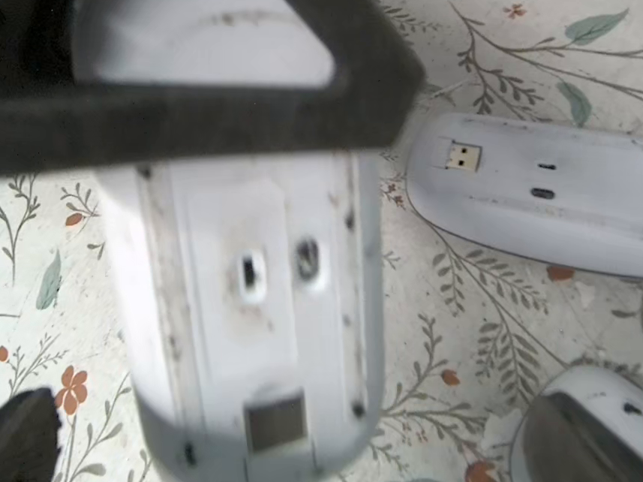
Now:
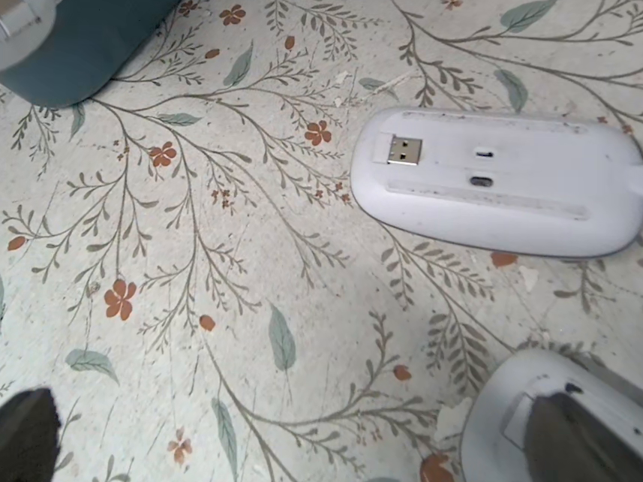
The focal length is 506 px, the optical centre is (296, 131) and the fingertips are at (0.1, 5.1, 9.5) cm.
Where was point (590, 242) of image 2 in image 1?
out of view
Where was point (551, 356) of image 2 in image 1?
[607, 375]
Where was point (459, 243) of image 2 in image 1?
[514, 254]
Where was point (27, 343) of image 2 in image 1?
[81, 315]
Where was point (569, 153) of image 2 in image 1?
[636, 171]
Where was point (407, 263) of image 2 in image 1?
[458, 269]
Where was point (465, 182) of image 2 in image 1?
[525, 192]
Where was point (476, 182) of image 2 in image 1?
[536, 194]
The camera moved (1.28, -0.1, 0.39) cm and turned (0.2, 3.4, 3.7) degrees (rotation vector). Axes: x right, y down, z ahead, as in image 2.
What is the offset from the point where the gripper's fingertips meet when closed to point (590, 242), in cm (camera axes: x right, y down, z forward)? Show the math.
In image 1: out of view, so can't triangulate
Estimated depth ~ 17.9 cm
Right of the camera ~ 10.5 cm
Down from the camera ~ 3.7 cm
From the fingertips = (right, down, depth) - fingertips = (10.5, 3.7, 17.9) - (0.1, 5.1, 9.5) = (10.4, -1.4, 8.4) cm
Between the fingers? no
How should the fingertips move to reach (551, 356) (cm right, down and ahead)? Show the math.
In image 1: (607, 375)
Lens distortion: small
Corrected for the turn = (607, 375) rotated by (-0.2, -3.4, -3.7) degrees = (582, 350)
Shift in x = 582 - 551 = 31 px
Pixels from centre = 582 - 296 = 286 px
Depth = (focal length * move right - pixels from centre * move ahead) / shift = (506 * 1.28 - 286 * 0.39) / 31 = (647.68 - 111.54) / 31 = 536.14 / 31 = 17.3 cm
Right of the camera ~ 8.8 cm
Down from the camera ~ 7.2 cm
From the fingertips = (right, down, depth) - fingertips = (8.8, 7.2, 17.3) - (0.1, 5.1, 9.5) = (8.7, 2.1, 7.8) cm
Between the fingers? no
